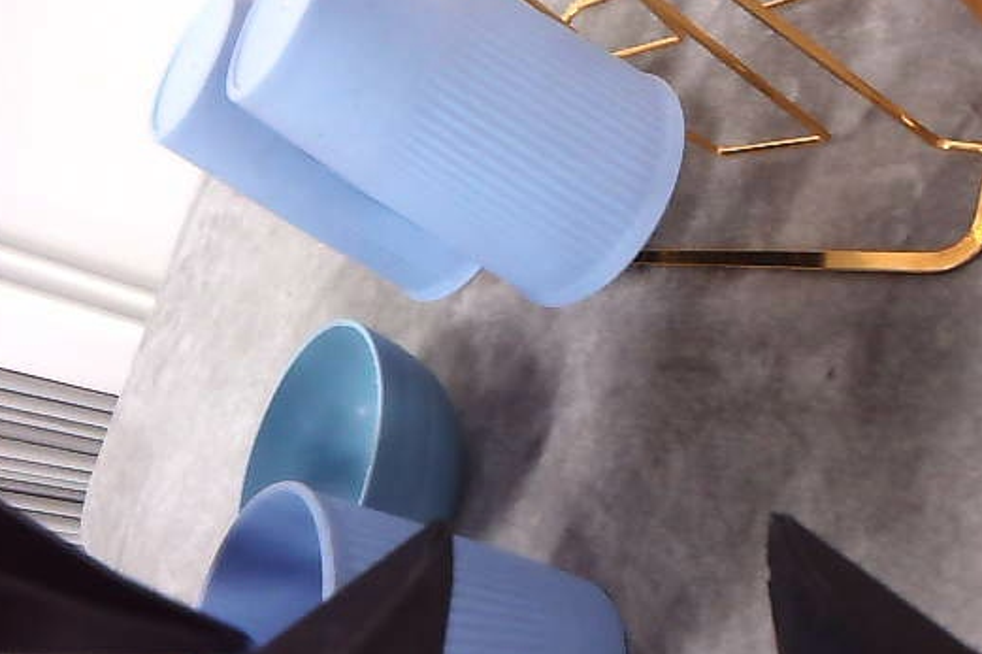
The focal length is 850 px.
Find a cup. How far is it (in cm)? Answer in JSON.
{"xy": [462, 108], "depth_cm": 21.4}
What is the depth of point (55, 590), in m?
0.192
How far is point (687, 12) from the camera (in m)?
0.336
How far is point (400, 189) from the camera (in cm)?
23.0
